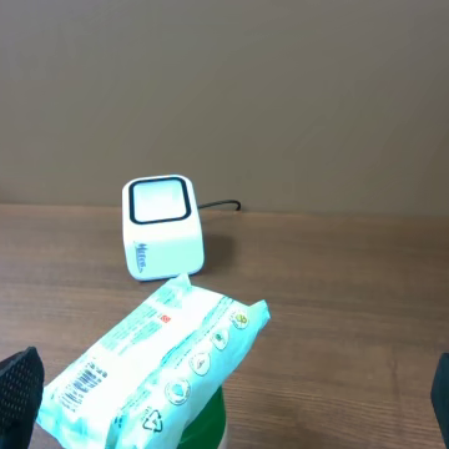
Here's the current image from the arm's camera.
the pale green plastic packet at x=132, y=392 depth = 7 inches
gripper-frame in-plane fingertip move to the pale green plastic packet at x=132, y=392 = left by 2 inches, down by 3 inches
